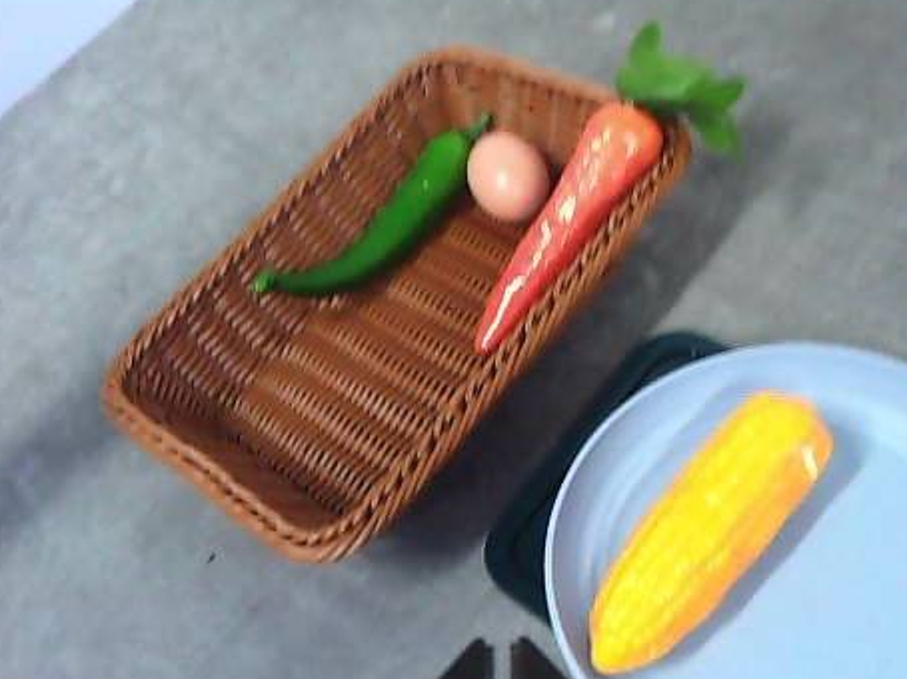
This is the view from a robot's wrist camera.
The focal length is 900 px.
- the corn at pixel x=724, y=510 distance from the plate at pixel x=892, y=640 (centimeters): 8
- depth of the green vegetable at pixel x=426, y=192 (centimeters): 51
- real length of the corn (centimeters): 14
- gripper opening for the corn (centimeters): 4
